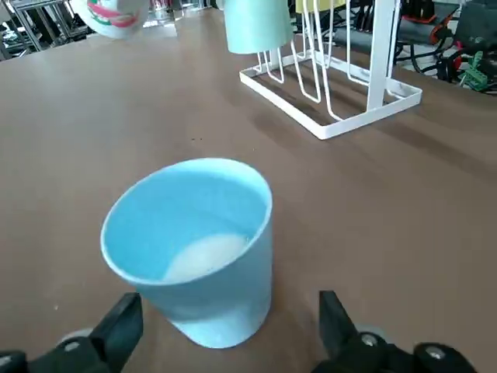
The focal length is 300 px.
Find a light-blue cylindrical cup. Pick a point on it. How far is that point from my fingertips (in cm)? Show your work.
Where the fingertips would meet: pixel (233, 293), depth ≈ 15.6 cm
Light-blue cylindrical cup: pixel (185, 236), depth ≈ 18.1 cm
Forward = object depth - fingertip depth = 18.1 - 15.6 = 2.5 cm
Right of the fingertips ≈ -3.0 cm
Down from the fingertips ≈ -2.5 cm
Distance = √(forward² + right² + down²) = √(2.5² + (-3.0)² + (-2.5)²) = 4.6 cm
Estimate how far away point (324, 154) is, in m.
0.29
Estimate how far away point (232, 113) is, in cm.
39.1
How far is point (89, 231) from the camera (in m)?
0.26
